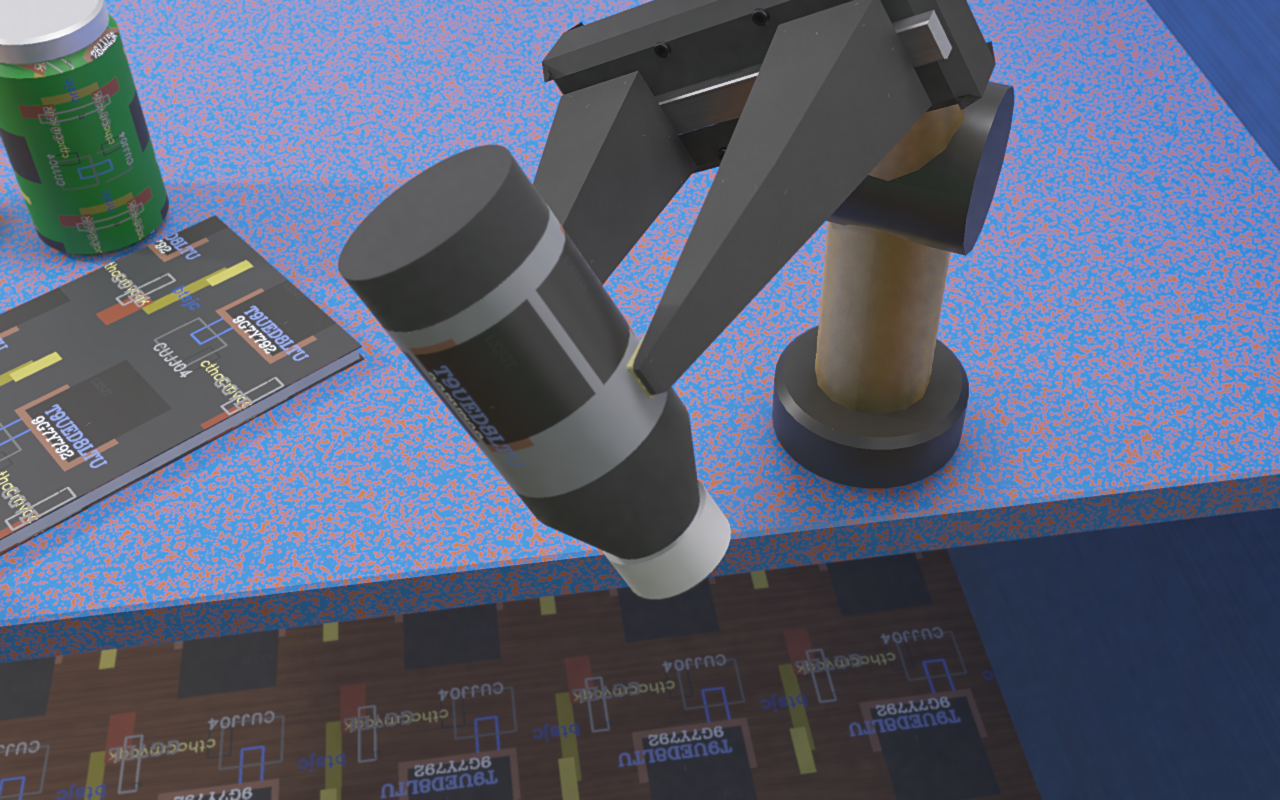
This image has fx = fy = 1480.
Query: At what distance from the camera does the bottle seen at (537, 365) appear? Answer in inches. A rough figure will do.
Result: 12 inches.
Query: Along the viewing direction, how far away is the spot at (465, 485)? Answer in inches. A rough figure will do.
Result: 29 inches.
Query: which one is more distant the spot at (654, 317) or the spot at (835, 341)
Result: The spot at (835, 341).
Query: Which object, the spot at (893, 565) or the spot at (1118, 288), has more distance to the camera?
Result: The spot at (893, 565).
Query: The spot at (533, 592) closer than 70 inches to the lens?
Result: Yep.
